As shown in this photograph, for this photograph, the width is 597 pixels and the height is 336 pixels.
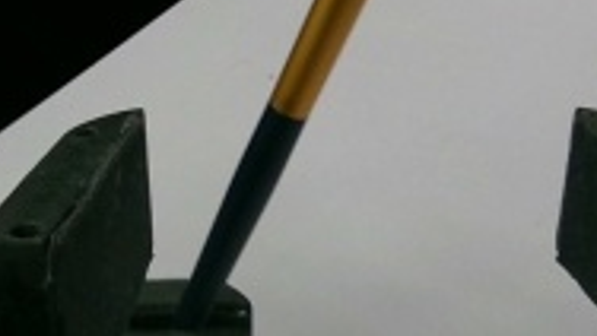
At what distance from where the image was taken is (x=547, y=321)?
0.732 ft

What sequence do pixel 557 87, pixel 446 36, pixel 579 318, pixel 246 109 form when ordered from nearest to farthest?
1. pixel 579 318
2. pixel 557 87
3. pixel 446 36
4. pixel 246 109

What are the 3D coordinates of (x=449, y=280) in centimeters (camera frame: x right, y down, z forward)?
(5.3, 4.0, 24.9)

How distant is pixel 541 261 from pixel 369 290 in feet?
0.202

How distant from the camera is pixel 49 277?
7.1cm

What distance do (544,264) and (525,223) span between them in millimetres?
20

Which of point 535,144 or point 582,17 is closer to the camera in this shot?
point 535,144

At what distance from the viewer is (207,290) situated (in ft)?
0.469

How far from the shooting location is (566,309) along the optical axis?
22.4 centimetres

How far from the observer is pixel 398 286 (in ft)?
0.842

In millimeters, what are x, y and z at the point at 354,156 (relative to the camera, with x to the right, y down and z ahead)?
(26, -6, 320)

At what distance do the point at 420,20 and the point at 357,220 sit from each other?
150 mm

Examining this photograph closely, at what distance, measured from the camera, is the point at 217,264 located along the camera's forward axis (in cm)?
13.7

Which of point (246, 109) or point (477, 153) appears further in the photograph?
point (246, 109)

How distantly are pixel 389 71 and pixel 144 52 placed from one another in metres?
0.220

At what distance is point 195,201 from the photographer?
0.344 m

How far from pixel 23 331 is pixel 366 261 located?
206 mm

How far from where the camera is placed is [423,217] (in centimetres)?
27.7

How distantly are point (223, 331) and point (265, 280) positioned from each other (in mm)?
133

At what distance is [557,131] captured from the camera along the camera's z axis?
0.283 m

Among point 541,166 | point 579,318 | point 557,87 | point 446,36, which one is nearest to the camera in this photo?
point 579,318

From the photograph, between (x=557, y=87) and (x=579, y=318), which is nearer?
(x=579, y=318)

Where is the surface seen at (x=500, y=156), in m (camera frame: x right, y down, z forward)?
(0.083, -0.005, 0.284)
